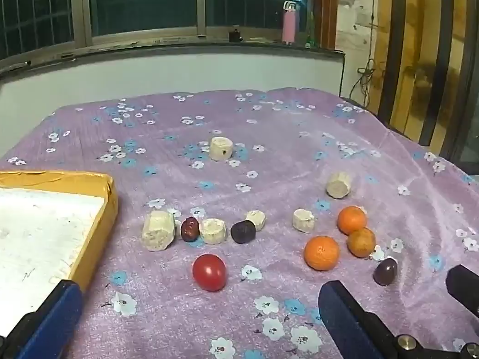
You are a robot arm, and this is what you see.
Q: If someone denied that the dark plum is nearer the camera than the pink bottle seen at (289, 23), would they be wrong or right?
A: wrong
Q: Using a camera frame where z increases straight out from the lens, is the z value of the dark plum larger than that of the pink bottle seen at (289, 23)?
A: no
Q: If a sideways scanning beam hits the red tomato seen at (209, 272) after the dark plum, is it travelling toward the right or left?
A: left
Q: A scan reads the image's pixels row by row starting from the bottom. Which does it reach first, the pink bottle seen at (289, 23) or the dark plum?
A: the dark plum
